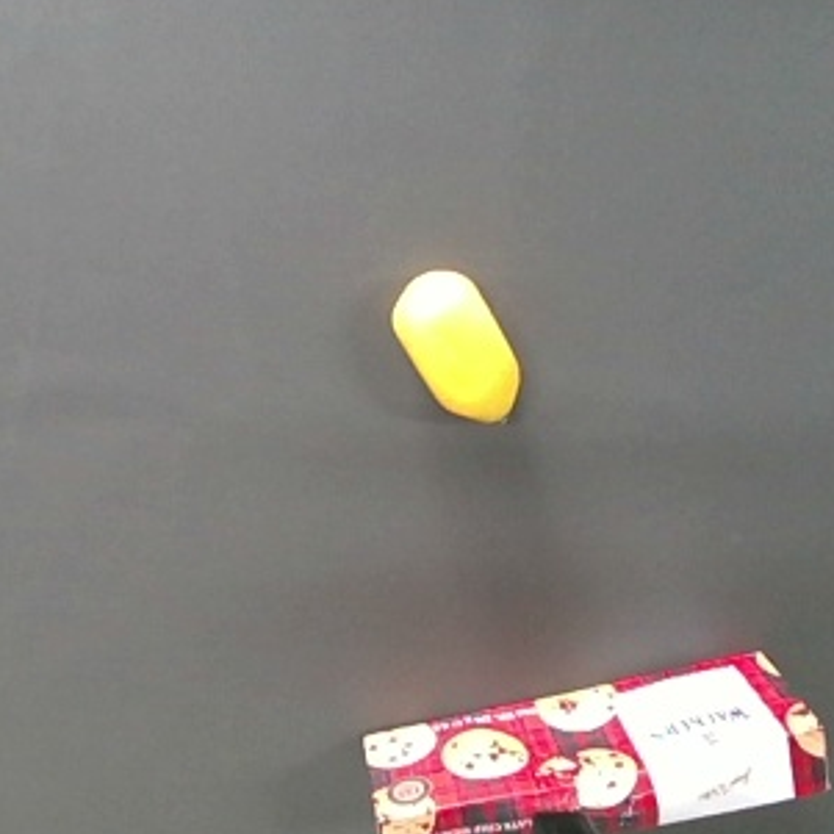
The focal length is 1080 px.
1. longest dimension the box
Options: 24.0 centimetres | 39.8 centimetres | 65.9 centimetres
24.0 centimetres
